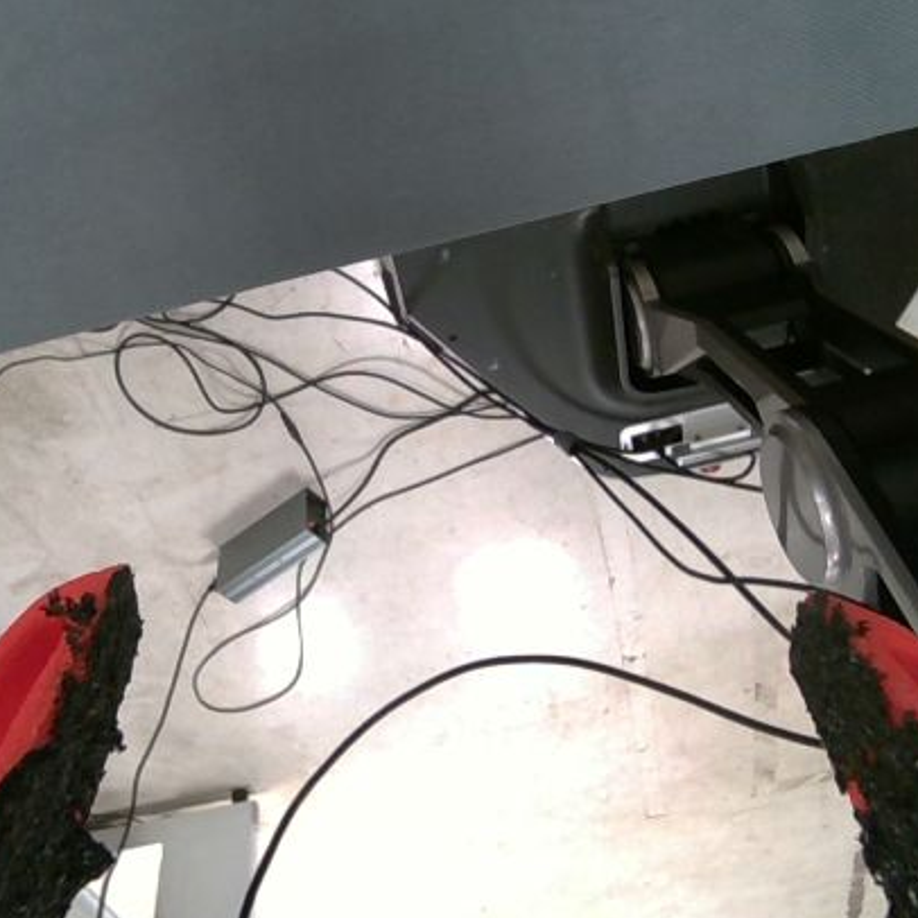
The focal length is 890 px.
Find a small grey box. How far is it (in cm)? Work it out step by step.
Pixel: (292, 530)
Endpoints: (215, 584), (324, 511)
Size in pixels = √((324 − 215)² + (584 − 511)²) = 131 px
Real size ≈ 23.9 cm
Distance from the camera = focal length × real size / size in pixels = 890 × 23.9 / 131 = 162.4 cm
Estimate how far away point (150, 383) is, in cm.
139.9
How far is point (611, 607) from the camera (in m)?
1.86
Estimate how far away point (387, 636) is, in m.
1.85
